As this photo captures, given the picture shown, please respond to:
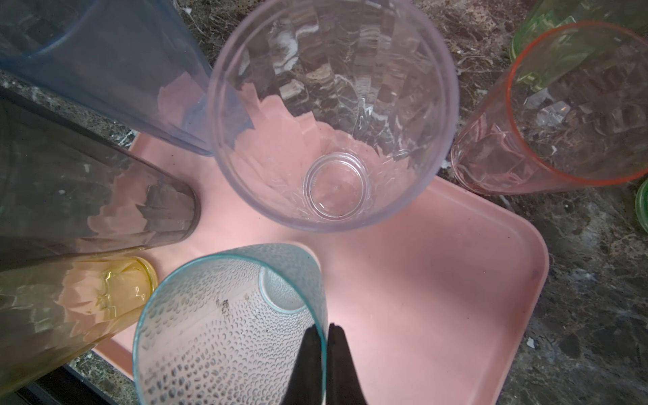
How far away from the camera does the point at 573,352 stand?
0.606ft

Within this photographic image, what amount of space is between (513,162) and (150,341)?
7.86 inches

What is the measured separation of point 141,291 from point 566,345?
14.24 inches

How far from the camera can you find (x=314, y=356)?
73mm

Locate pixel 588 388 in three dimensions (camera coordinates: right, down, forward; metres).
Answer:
(0.214, 0.133, 0.181)

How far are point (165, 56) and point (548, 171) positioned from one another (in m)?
0.21

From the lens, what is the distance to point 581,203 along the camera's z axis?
196 mm

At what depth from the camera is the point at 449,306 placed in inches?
7.62

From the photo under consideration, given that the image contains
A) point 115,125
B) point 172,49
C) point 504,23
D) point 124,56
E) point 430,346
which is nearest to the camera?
point 124,56

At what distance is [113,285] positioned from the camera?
0.572ft

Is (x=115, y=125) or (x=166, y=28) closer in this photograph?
(x=166, y=28)

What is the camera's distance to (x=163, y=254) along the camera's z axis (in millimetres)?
222

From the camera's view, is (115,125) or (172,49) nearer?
(172,49)

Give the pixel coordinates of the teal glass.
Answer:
(224, 333)

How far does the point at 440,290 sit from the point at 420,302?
2.0cm

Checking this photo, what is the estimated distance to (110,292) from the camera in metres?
0.17

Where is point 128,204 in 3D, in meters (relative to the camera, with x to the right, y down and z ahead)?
(-0.118, -0.003, 0.139)

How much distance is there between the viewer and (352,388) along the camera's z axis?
0.06 m
